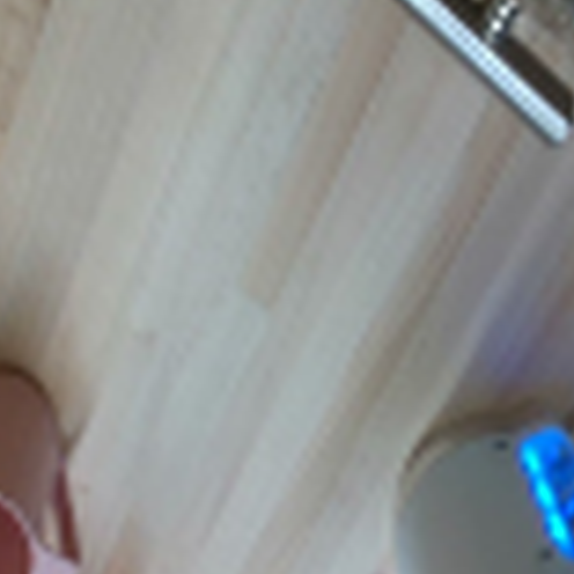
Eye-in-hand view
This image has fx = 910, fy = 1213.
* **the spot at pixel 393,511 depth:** 70.6 cm
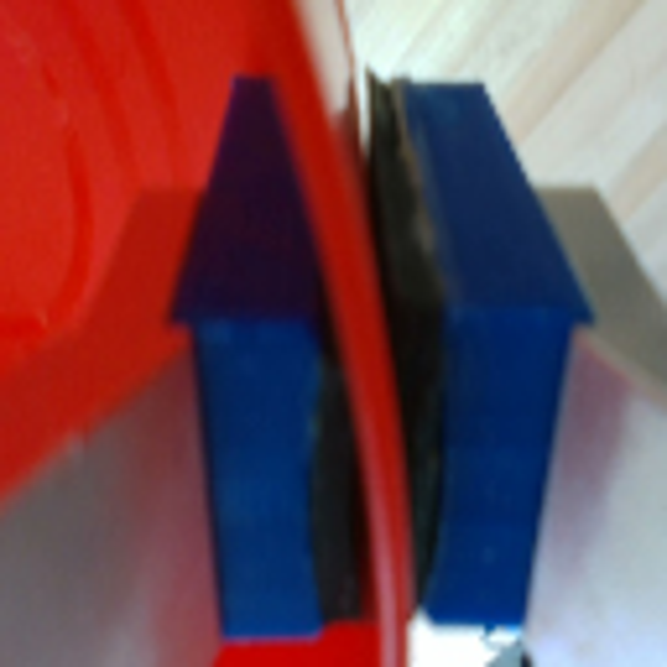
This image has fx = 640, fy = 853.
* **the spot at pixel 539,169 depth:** 49.5 cm
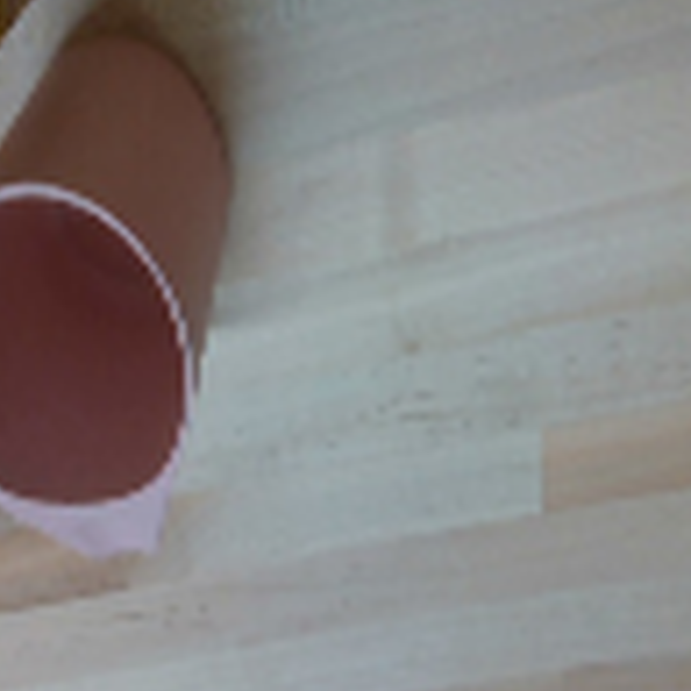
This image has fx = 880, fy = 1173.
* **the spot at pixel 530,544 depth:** 38.6 cm
